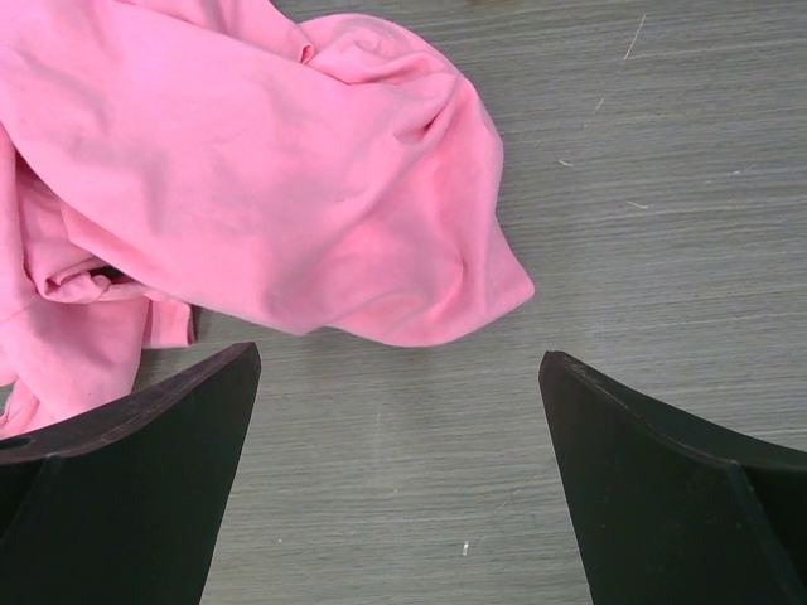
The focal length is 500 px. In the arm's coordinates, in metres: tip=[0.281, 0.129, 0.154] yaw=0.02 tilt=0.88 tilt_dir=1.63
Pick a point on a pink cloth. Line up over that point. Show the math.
Pink cloth: pixel (275, 173)
Spot straight below the gripper: (411, 335)
Offset right in the picture ≈ -0.064 m
Offset up in the picture ≈ 0.080 m
Picture right, in the arm's axes = (cos(yaw), sin(yaw)) = (cos(0.02), sin(0.02)) = (1.000, 0.020)
Picture up, in the arm's axes = (-sin(yaw), cos(yaw)) = (-0.020, 1.000)
Move = offset right · picture right + offset up · picture up = -0.064 · (1.000, 0.020) + 0.080 · (-0.020, 1.000) = (-0.066, 0.079) m
Goal = tip + move = (0.281, 0.129) + (-0.066, 0.079) = (0.215, 0.208) m
Length of the move = √((-0.066)² + 0.079²) = 0.103 m
Already lined up (within 0.02 m)? 0.103 ≥ 0.02, so no
